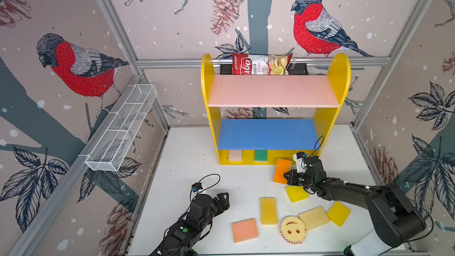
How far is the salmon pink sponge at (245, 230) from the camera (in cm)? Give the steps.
Edges: (233, 232), (257, 227)
Real size: about 10.4 cm
Apparent size = sqrt((257 - 233)^2 + (232 - 227)^2) = 25 px
Focal length: about 200 px
Distance from the camera = focal length * real size / apparent size = 200 * 10.4 / 25 = 83.2 cm
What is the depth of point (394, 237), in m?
0.449
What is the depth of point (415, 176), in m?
0.822
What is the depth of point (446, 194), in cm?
69.4
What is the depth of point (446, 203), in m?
0.694
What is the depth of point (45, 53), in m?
0.558
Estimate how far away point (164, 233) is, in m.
0.574
